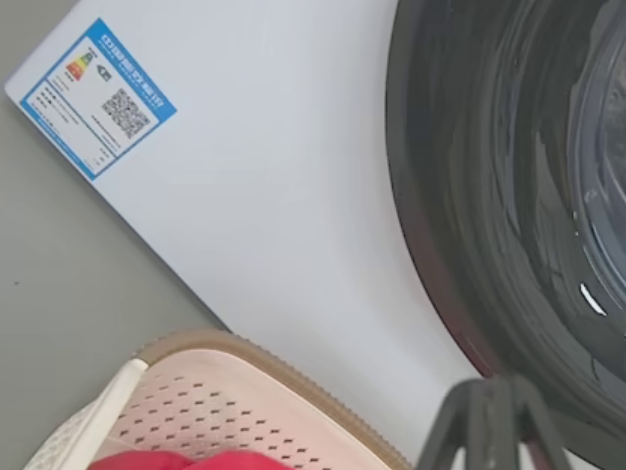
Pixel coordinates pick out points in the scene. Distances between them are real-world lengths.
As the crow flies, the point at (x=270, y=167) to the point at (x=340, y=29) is 119 mm.
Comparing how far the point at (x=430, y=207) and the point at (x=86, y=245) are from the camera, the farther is the point at (x=86, y=245).
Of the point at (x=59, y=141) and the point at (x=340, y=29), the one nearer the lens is the point at (x=340, y=29).
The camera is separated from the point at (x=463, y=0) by 409 mm.
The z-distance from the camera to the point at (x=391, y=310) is 574 mm.
